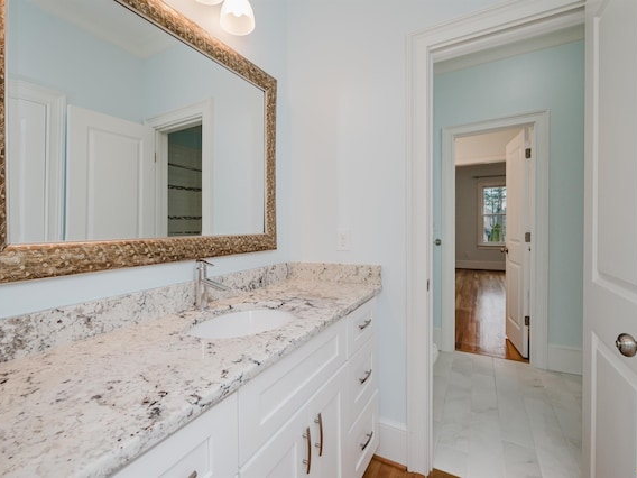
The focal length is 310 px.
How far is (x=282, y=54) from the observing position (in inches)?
69.8

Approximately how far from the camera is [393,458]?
1562mm

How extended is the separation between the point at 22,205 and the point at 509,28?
185 cm

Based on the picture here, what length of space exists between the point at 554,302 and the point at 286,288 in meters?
2.30

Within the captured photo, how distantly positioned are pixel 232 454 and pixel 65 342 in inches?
21.1

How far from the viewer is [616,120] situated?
2.99 feet

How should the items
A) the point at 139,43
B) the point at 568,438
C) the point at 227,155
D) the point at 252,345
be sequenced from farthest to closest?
the point at 568,438 → the point at 227,155 → the point at 139,43 → the point at 252,345

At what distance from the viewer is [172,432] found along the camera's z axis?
506mm

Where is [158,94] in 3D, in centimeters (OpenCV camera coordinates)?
(-57, -51, 109)

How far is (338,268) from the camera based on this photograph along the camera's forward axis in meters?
1.70

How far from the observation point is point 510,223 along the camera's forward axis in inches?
126

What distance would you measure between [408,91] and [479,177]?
23.6ft

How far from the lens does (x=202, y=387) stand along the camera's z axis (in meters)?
0.59

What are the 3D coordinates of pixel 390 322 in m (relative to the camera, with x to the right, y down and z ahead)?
(0.36, 0.42, 1.59)

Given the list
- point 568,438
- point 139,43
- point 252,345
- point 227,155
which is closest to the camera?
point 252,345

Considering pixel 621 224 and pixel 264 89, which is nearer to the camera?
pixel 621 224

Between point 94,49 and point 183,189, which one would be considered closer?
point 94,49

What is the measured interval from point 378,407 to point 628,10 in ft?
5.55

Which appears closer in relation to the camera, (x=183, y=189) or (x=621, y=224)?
(x=621, y=224)

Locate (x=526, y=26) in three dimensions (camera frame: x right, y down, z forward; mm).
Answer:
(878, -899, 1357)

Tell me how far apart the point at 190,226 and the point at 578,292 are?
2.82 metres

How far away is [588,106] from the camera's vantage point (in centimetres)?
113

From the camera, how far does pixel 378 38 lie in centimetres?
159
